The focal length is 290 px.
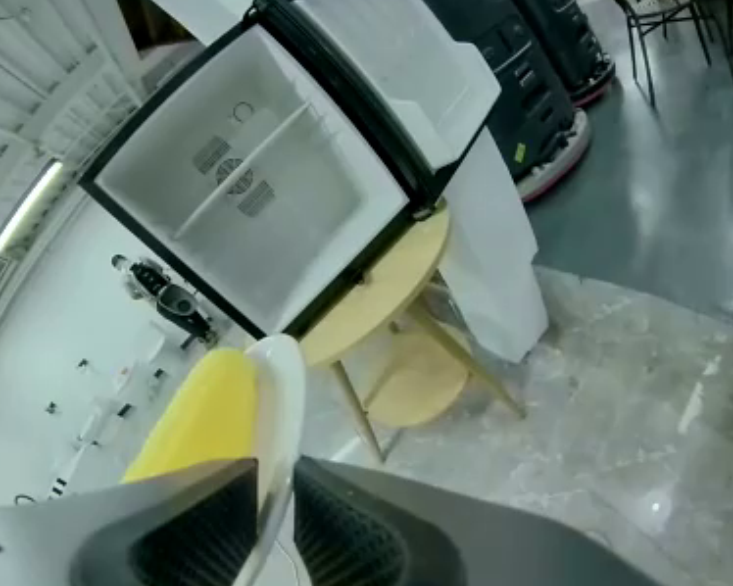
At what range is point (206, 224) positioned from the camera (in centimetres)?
60.2

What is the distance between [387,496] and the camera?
76 millimetres

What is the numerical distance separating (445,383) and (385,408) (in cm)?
19.8

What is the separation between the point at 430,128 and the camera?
0.490 meters

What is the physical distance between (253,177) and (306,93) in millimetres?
234

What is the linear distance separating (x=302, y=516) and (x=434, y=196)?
0.562 m

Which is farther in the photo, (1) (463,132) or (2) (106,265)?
(2) (106,265)

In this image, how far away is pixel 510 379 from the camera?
1.023m

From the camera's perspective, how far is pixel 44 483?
2216mm

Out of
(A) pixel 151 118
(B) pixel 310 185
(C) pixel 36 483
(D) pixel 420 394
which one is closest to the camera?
(A) pixel 151 118

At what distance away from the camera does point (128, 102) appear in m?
2.411

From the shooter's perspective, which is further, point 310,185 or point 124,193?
point 310,185

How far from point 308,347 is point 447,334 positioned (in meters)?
0.378

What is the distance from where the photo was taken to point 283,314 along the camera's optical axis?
561mm

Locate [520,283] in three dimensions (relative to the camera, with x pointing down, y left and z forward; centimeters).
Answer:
(-3.5, -48.3, 93.0)

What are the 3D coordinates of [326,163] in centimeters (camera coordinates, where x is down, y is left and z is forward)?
(-30.5, 8.4, 67.2)

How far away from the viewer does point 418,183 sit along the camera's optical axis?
55.5cm

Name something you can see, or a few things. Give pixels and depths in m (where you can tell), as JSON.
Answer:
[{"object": "plate", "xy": [279, 412]}, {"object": "corn", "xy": [193, 416], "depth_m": 0.110}]
